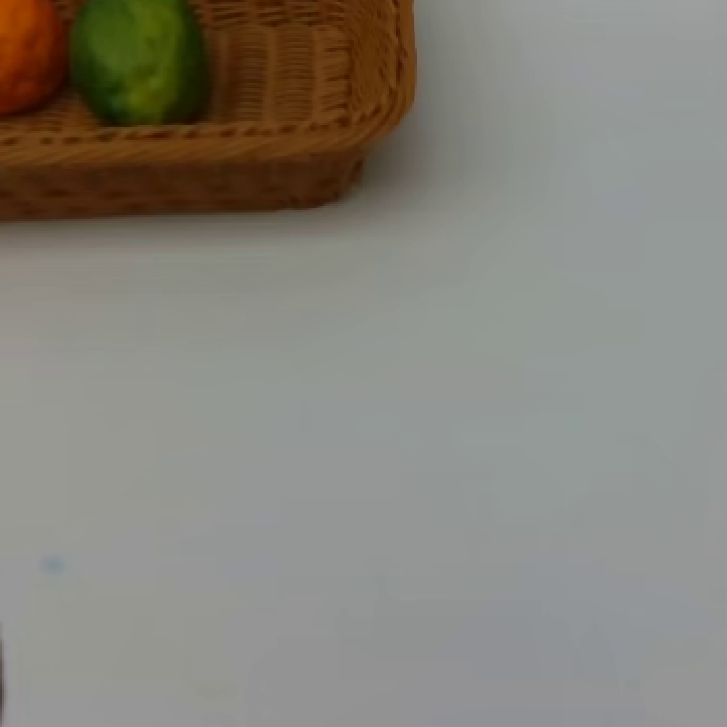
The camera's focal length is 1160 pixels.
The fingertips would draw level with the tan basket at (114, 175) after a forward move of 379 mm.
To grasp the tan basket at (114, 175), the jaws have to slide left.
